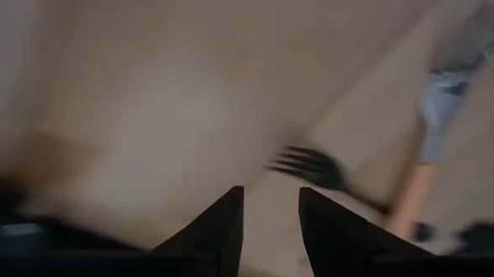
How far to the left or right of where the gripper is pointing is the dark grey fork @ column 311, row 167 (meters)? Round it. 0.03 m to the right
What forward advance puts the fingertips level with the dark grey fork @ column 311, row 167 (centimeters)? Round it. 7 cm
